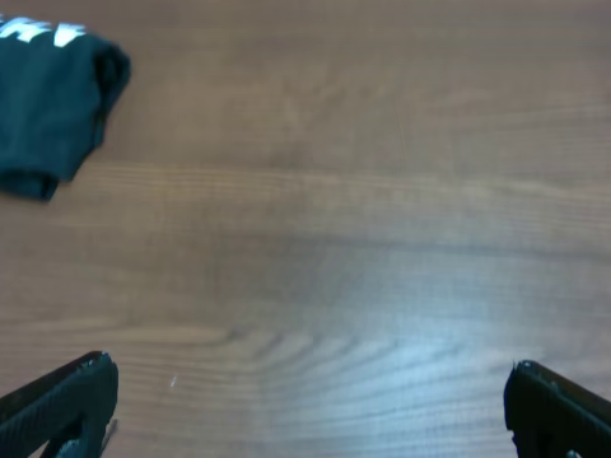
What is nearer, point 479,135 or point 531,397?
point 531,397

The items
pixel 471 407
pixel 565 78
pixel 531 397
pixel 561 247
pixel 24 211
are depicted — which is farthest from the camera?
pixel 565 78

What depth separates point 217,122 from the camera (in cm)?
45.1

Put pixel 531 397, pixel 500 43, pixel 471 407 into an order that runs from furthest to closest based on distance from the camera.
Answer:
pixel 500 43, pixel 471 407, pixel 531 397

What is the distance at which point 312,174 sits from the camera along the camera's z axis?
0.410m

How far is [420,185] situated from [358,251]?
94mm

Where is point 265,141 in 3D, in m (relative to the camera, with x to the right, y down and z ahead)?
(-0.042, -0.091, 0.434)

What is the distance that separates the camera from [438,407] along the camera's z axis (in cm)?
30.3

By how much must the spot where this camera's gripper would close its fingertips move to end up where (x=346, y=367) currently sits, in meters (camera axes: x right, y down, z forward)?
(0.031, 0.074, 0.226)

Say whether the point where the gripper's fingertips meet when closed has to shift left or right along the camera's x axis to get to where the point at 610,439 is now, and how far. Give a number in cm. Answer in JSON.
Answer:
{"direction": "right", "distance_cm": 4.6}

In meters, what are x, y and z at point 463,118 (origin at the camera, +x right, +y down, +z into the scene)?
(0.168, -0.117, 0.435)

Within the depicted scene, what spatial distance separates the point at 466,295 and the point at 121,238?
12.31 inches

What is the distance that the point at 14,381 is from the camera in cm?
33.0

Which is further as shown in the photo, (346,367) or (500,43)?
(500,43)

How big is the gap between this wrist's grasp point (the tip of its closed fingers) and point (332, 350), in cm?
24.1

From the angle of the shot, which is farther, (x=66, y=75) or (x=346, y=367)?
(x=66, y=75)

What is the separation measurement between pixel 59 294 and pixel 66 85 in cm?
20.8

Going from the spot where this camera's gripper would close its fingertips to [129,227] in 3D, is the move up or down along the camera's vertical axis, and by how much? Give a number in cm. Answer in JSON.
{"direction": "up", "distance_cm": 3.6}

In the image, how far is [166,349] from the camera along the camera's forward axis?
336 mm

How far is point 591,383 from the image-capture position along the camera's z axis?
30.4cm

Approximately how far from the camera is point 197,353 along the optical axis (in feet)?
1.091

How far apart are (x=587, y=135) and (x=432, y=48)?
19.7 centimetres

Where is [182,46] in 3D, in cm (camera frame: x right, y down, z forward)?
(-15.3, -22.7, 51.6)

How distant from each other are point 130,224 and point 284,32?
0.306 meters

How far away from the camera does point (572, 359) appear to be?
1.027ft

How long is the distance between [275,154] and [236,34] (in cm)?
20.2

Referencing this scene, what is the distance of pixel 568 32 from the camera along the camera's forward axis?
1.615 ft
